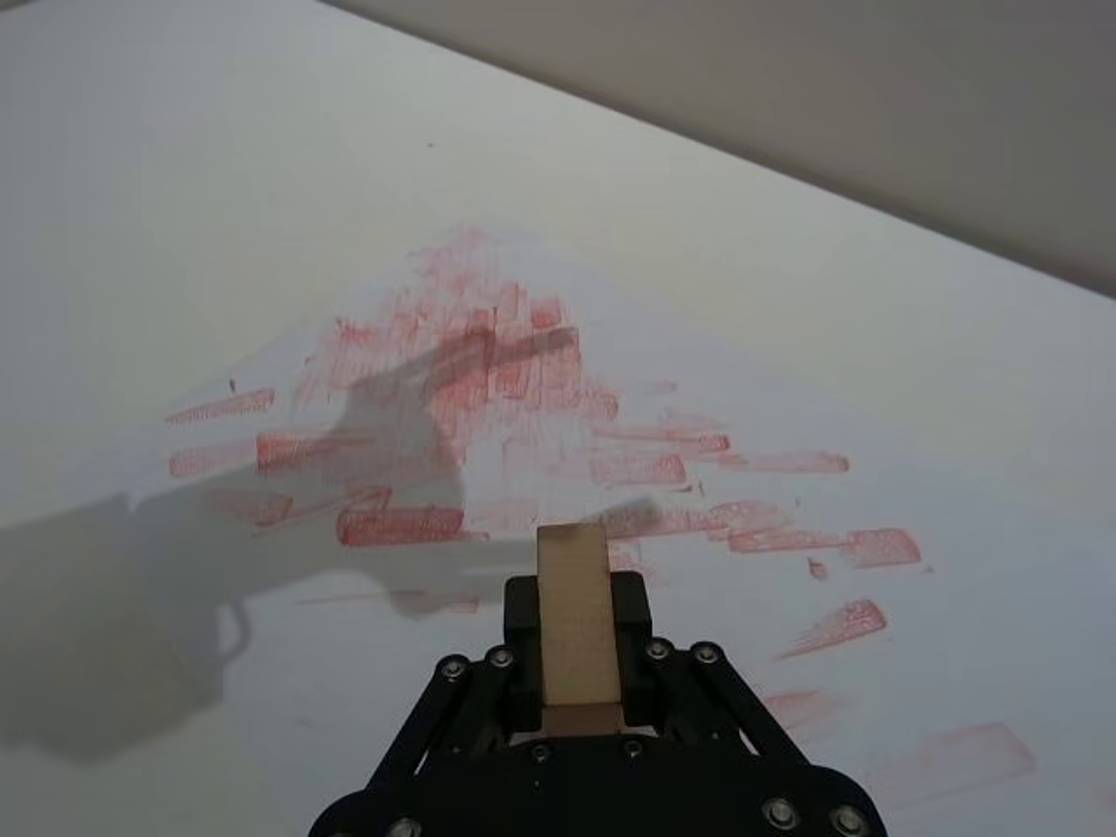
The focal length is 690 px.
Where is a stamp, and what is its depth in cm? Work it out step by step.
Location: (576, 618)
Edge pixels: (539, 632), (616, 626)
Span in pixels = sqrt((616 - 539)^2 + (632 - 626)^2) = 77 px
Physical span ≈ 1.7 cm
Distance = focal length * physical span / span in pixels = 690 * 1.7 / 77 = 15.2 cm
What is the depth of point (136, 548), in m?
0.225
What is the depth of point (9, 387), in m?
0.271
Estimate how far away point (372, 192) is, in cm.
33.7
